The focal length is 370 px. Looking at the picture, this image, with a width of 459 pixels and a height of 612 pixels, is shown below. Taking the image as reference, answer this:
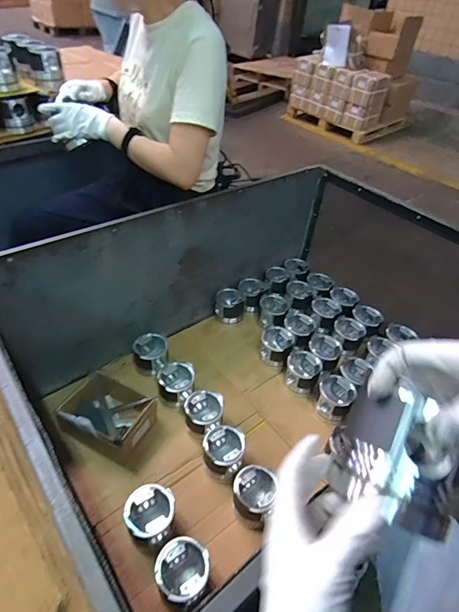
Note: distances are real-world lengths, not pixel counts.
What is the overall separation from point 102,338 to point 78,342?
0.068 meters

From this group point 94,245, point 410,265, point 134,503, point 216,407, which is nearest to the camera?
point 134,503

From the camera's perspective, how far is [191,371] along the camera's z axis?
1014 millimetres

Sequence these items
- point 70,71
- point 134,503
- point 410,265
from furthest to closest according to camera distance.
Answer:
point 410,265, point 70,71, point 134,503

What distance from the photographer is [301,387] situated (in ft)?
3.446

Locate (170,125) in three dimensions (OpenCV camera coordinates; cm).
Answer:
(-14.1, -43.0, 88.3)

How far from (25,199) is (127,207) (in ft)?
1.221

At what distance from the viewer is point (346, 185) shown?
1181 mm

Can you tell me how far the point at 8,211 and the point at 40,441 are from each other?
0.967 metres

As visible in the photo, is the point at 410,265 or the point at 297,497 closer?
the point at 297,497

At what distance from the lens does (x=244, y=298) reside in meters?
1.235

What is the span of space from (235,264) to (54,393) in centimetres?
69.2

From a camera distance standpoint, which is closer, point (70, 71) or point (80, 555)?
point (80, 555)

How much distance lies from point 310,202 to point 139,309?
2.273 ft

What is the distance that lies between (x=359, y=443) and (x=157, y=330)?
35.01 inches

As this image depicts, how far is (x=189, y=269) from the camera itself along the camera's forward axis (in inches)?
44.48

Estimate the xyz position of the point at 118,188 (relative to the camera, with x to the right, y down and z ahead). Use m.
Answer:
(-0.344, -0.362, 1.143)

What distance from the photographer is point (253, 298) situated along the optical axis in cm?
124.6

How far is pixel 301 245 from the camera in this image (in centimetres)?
140.7

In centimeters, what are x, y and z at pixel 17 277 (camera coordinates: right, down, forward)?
(-45.1, -6.0, 78.8)

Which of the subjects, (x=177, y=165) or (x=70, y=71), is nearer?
(x=177, y=165)

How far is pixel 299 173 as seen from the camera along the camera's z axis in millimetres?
1177

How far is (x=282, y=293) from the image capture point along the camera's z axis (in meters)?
1.289
